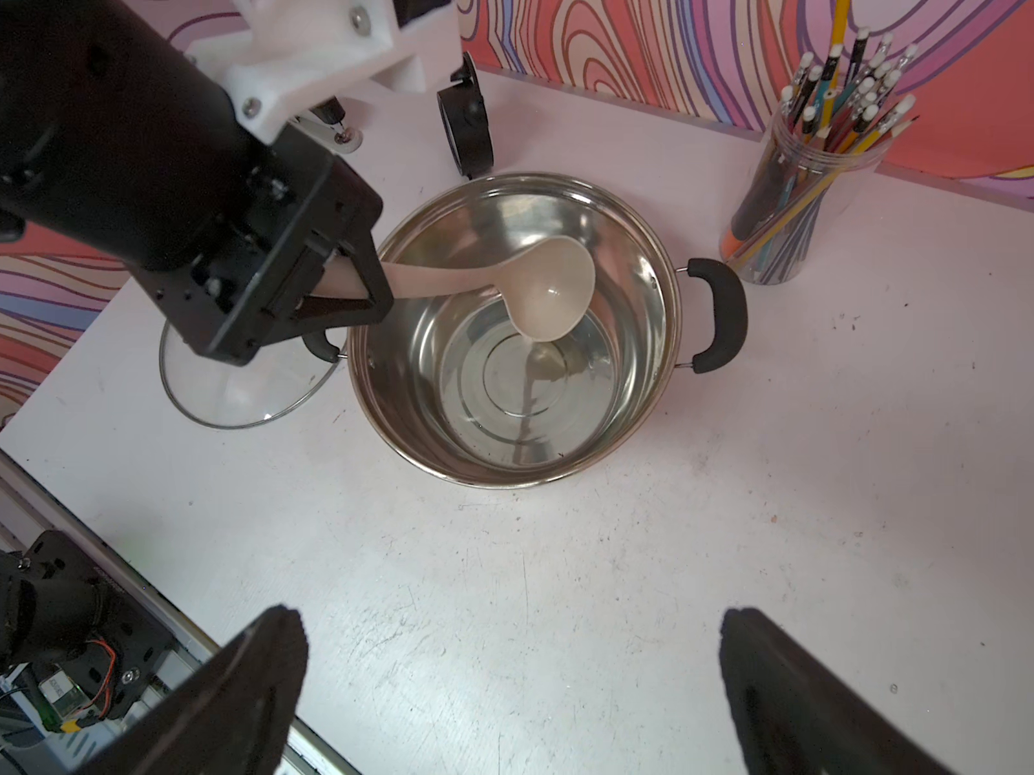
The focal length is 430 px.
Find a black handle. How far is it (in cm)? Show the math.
Pixel: (711, 270)
Endpoints: (715, 260), (721, 366)
Span in pixels = √((721 − 715)² + (366 − 260)²) = 106 px
True span ≈ 7.5 cm
Depth = focal length × true span ÷ span in pixels = 430 × 7.5 ÷ 106 = 30.4 cm
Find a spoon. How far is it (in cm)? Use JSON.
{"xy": [543, 281], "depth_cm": 40.6}
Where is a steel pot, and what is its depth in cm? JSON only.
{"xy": [499, 410], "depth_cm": 44.6}
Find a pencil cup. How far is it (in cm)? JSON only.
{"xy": [797, 170], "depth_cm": 33.7}
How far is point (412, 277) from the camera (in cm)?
25.1
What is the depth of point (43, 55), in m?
0.094
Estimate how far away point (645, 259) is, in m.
0.355
